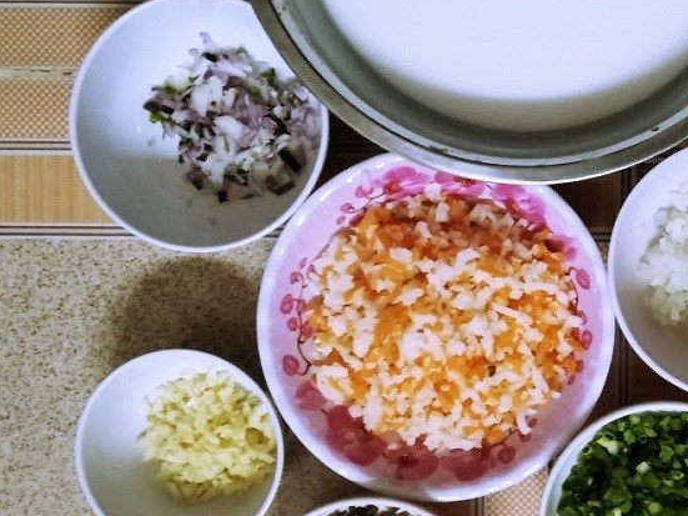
Input: Checking: how far is the chopped green onion in bowl at (663,511) from my camera right now? Measure in cm. Leave out the unit.
Output: 60.6
Input: Can you measure the pink patterned bowl at (347,430) to the chopped green onion in bowl at (663,511)? Measure in cm. Leave out the unit.
Output: 13.9
Input: Which one is less deep in the scene, the surface at (371,115) or the minced garlic in small bowl at (180,451)?
Output: surface at (371,115)
Input: What is the depth value of the pink patterned bowl at (347,430)? Measure in cm. Leave out the unit.
Output: 61.3
Input: distance from camera to the surface at (385,26)? Measure in cm. Leave out the unit.
Output: 55.0
Input: The surface at (157,225) is how far from the camera? Measure in cm. Leave out the unit.
Output: 61.2
Input: What's the distance to the surface at (366,31) from the camera position? Measure in cm. Leave out the unit.
Output: 55.2
